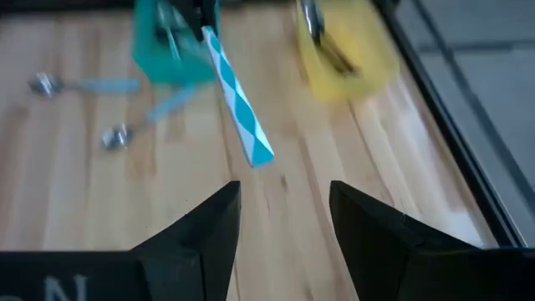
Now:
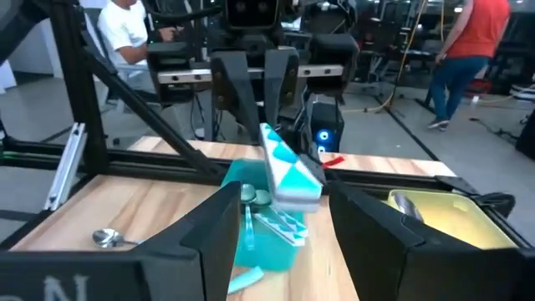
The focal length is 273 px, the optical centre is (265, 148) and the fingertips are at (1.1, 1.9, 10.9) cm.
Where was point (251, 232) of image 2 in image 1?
[176, 57]
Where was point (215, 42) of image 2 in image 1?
out of view
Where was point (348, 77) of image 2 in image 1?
out of view
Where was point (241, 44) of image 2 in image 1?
out of view
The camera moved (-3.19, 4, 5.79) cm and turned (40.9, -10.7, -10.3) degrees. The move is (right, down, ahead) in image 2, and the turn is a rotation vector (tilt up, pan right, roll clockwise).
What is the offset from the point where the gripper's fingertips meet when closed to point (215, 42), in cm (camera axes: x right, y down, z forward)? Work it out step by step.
In image 1: out of view, so can't triangulate
Depth ≈ 24.2 cm
Right of the camera = (x - centre x) × depth / focal length = (215 - 265) × 24.2 / 273 = -4.4 cm
Down from the camera = (y - centre y) × depth / focal length = (42 - 148) × 24.2 / 273 = -9.4 cm
From the fingertips = (right, down, depth) - fingertips = (-4.4, -9.4, 24.2) - (1.1, 1.9, 10.9) = (-5.5, -11.3, 13.3) cm
Would closing now pinch that exact spot? no
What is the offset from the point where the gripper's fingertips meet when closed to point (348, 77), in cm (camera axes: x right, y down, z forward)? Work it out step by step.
In image 1: out of view, so can't triangulate
Depth ≈ 25.7 cm
Right of the camera = (x - centre x) × depth / focal length = (348 - 265) × 25.7 / 273 = 7.8 cm
Down from the camera = (y - centre y) × depth / focal length = (77 - 148) × 25.7 / 273 = -6.7 cm
From the fingertips = (right, down, depth) - fingertips = (7.8, -6.7, 25.7) - (1.1, 1.9, 10.9) = (6.7, -8.6, 14.8) cm
Would closing now pinch that exact spot? no
